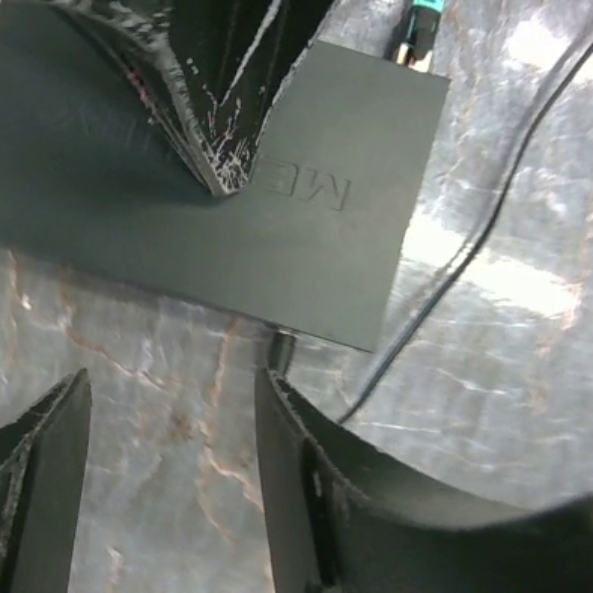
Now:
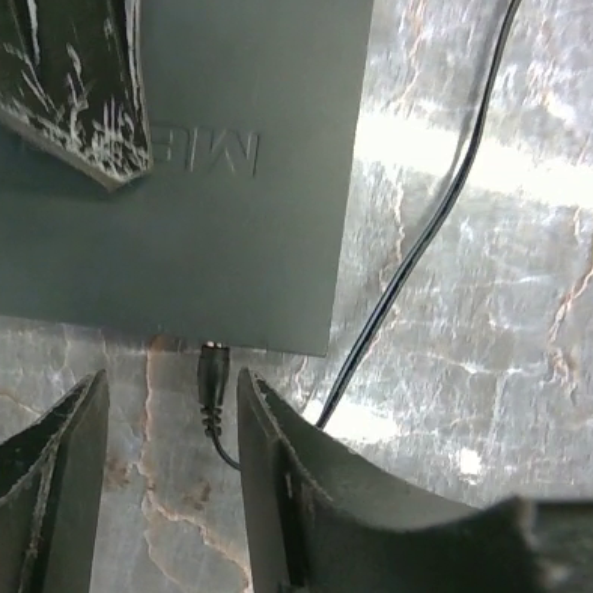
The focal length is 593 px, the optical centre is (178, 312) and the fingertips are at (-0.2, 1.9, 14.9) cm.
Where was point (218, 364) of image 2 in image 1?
[284, 351]
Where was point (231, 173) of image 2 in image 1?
[323, 205]
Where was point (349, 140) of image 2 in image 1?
[414, 196]
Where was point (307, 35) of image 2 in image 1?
[395, 116]
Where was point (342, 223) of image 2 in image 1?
[399, 256]
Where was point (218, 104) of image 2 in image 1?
[322, 153]
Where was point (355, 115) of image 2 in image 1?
[421, 179]
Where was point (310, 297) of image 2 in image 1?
[370, 307]
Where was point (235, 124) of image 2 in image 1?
[332, 170]
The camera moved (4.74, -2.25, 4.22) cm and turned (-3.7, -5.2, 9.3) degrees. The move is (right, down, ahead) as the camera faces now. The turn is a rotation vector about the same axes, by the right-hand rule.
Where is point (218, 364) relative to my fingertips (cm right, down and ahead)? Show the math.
Match in image 1: (284, 351)
Lens distortion: small
Without the rotation = (284, 351) rotated by (3.7, 5.2, -9.3) degrees = (342, 291)
Parallax in x = 342 - 218 = 124 px
Pixels from centre = 342 - 178 = 164 px
Depth = (focal length * move right - pixels from centre * move ahead) / parallax = (593 * 4.74 - 164 * 4.22) / 124 = (2810.82 - 692.08) / 124 = 2118.74 / 124 = 17.1 cm
Right of the camera = (x - centre x) * depth / focal length = (218 - 178) * 17.1 / 593 = 1.2 cm
Down from the camera = (y - centre y) * depth / focal length = (364 - 312) * 17.1 / 593 = 1.5 cm
Offset = (right, down, depth) - fingertips = (1.2, 1.5, 17.1) - (-0.2, 1.9, 14.9) = (1.4, -0.4, 2.2) cm
Between the fingers? no
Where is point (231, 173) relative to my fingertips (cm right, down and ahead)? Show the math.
Match in image 1: (323, 205)
Lens distortion: small
Without the rotation = (323, 205) rotated by (3.7, 5.2, -9.3) degrees = (361, 134)
Parallax in x = 361 - 231 = 130 px
Pixels from centre = 361 - 178 = 183 px
Depth = (focal length * move right - pixels from centre * move ahead) / parallax = (593 * 4.74 - 183 * 4.22) / 130 = (2810.82 - 772.26) / 130 = 2038.56 / 130 = 15.7 cm
Right of the camera = (x - centre x) * depth / focal length = (231 - 178) * 15.7 / 593 = 1.4 cm
Down from the camera = (y - centre y) * depth / focal length = (173 - 312) * 15.7 / 593 = -3.7 cm
Offset = (right, down, depth) - fingertips = (1.4, -3.7, 15.7) - (-0.2, 1.9, 14.9) = (1.6, -5.6, 0.8) cm
Between the fingers? no
